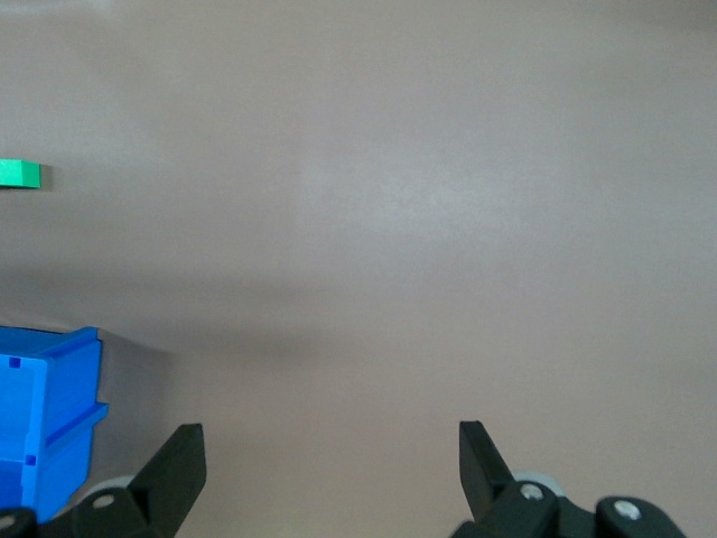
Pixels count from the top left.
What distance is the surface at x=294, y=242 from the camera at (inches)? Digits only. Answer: 25.3
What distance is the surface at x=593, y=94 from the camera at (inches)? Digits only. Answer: 24.9
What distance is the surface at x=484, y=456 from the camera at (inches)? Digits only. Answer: 4.8
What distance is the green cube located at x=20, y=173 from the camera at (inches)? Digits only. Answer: 23.3
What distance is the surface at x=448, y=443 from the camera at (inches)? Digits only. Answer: 26.5
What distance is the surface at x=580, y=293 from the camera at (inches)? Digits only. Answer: 25.8
